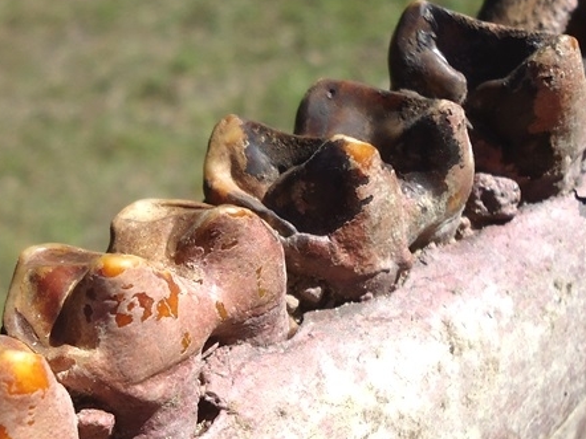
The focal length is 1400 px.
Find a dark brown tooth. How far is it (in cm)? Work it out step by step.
Position in the image: (501, 90)
Edges: (403, 13), (581, 154)
Size in pixels = sqrt((581 - 403)^2 + (154 - 13)^2) = 227 px
Physical size: about 2.0 cm
Distance from the camera = focal length * physical size / size in pixels = 1400 * 2.0 / 227 = 12.3 cm
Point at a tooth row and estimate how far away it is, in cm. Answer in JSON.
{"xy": [135, 317], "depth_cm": 10.1}
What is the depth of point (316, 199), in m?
0.113
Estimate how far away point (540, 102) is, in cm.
11.9
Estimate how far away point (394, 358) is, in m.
0.111
